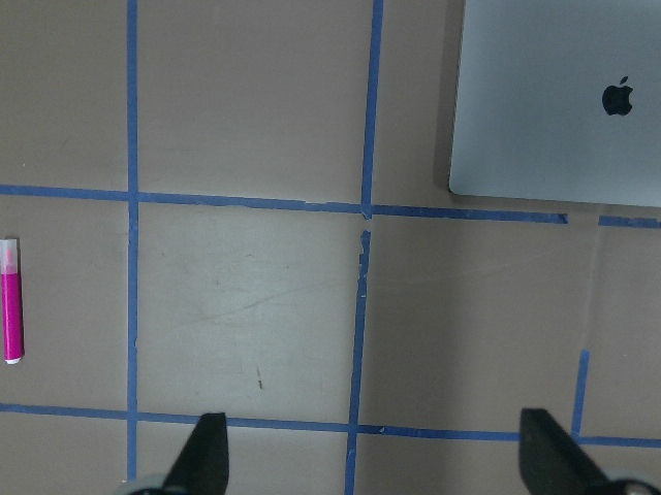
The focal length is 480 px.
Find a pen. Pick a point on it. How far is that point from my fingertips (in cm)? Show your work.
Where the fingertips would meet: at (370, 420), depth ~ 16.0 cm
Pen: at (10, 277), depth ~ 48.7 cm
Forward = object depth - fingertip depth = 48.7 - 16.0 = 32.7 cm
Right of the fingertips ~ -34.4 cm
Down from the fingertips ~ -2.6 cm
Total distance = sqrt(forward**2 + right**2 + down**2) = sqrt(32.7**2 + (-34.4)**2 + (-2.6)**2) = 47.5 cm
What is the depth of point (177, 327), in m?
0.500
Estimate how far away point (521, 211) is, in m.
0.481
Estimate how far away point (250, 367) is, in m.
0.506
